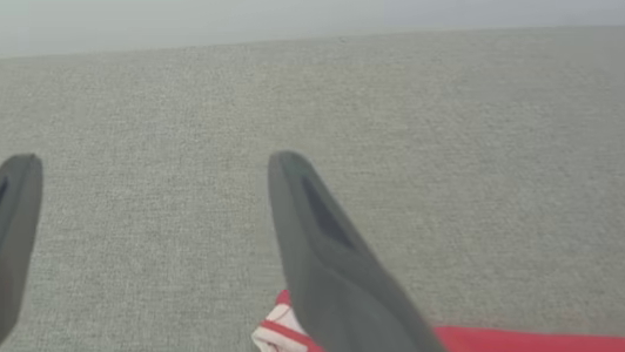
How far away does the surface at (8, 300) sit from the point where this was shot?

approximately 8.1 centimetres

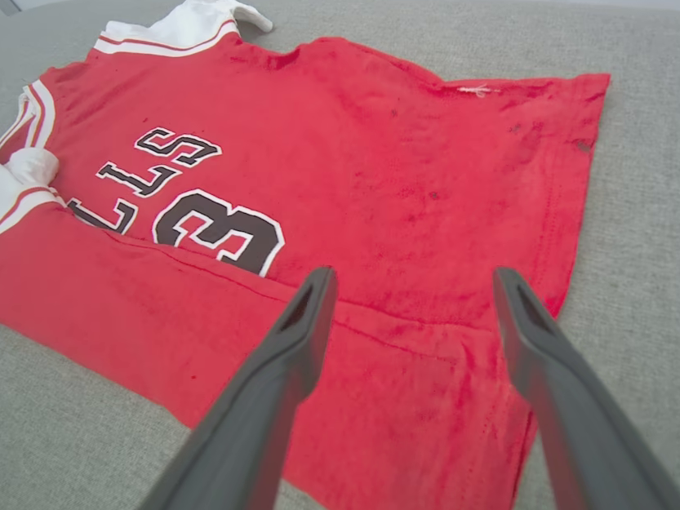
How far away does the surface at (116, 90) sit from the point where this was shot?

approximately 34.8 centimetres

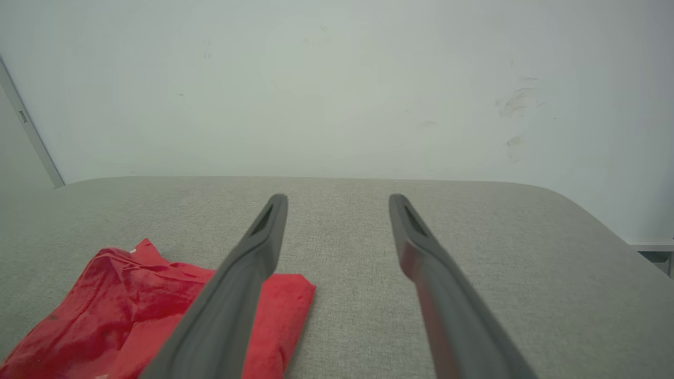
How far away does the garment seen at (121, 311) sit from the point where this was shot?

approximately 21.4 centimetres

